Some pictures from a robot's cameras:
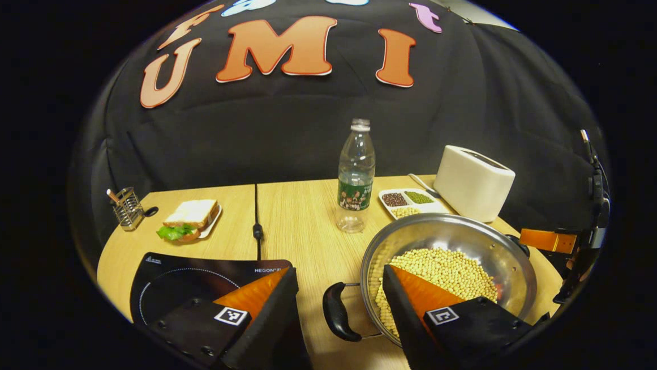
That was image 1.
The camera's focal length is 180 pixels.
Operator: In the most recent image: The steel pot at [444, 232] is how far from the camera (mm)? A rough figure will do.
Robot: 260
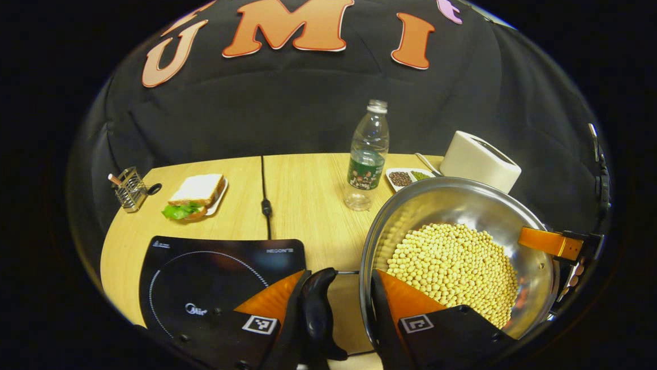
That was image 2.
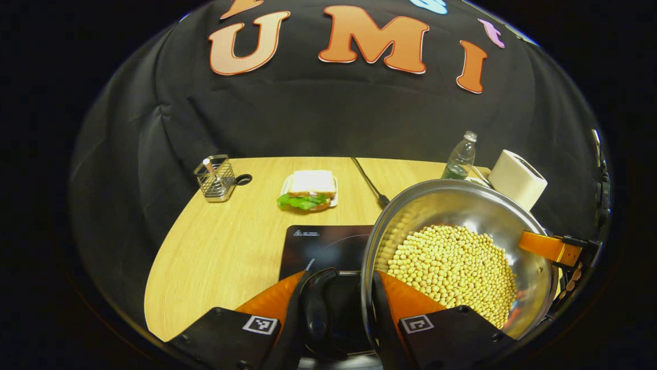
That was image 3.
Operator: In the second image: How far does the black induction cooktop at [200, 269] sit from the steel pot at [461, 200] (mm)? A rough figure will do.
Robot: 365
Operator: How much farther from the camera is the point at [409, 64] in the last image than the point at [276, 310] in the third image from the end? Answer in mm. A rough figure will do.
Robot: 303
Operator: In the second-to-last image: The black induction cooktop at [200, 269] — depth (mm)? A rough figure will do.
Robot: 170
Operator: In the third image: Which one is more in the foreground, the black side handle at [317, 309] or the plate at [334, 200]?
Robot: black side handle
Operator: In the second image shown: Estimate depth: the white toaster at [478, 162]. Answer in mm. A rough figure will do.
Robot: 320
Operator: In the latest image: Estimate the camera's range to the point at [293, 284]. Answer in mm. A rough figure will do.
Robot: 110
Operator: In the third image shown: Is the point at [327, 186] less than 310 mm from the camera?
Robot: No.
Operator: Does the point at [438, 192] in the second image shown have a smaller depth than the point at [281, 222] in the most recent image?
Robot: Yes.
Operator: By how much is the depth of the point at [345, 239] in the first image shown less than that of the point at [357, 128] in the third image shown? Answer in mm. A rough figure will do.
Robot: 239
